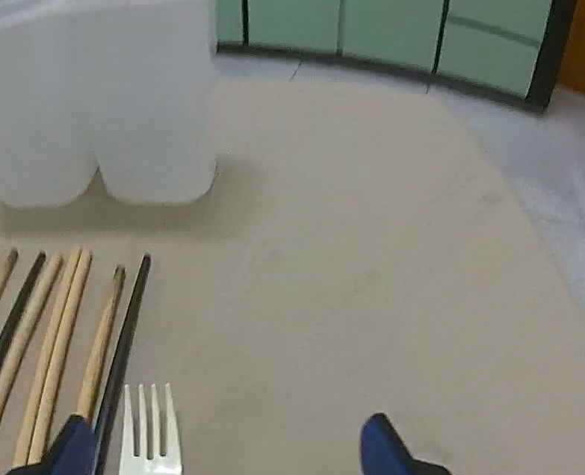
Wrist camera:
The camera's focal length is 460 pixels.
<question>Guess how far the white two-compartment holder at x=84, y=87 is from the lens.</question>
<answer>The estimated depth of the white two-compartment holder at x=84, y=87 from the camera is 20.6 centimeters.</answer>
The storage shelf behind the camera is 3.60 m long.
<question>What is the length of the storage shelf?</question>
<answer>3.60 m</answer>
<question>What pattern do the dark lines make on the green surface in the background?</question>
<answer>They divide it into rectangular panels.</answer>
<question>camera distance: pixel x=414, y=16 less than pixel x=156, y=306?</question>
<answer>No</answer>
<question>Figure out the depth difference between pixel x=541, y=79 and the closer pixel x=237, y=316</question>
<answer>The additional distance from the camera to pixel x=541, y=79, beyond pixel x=237, y=316, is 130.0 centimeters.</answer>
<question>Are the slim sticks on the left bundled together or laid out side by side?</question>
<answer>They are laid out side by side in a loose row.</answer>
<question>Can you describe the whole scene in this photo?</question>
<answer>A beige surface holds a row of slim tan and black sticks, a fork and a white rounded container. Dark gripper tips show at the bottom edge. Pale green panels with dark frames are visible in the background.</answer>
